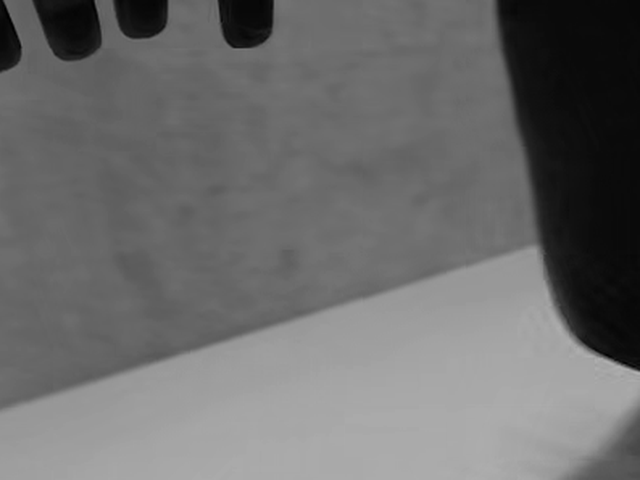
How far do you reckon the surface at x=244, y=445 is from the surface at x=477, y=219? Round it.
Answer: 54 cm
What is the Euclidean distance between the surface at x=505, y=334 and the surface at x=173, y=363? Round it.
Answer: 35 cm
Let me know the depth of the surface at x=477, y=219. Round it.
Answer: 91 cm
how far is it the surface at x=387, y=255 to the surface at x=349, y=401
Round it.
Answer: 32 cm
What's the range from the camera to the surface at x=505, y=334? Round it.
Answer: 67 cm
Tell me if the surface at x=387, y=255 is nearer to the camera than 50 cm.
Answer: No
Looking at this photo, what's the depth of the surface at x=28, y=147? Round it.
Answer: 58 cm
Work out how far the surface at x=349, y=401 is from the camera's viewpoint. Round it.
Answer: 54 cm
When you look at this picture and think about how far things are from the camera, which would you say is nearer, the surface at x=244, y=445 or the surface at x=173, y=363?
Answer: The surface at x=244, y=445
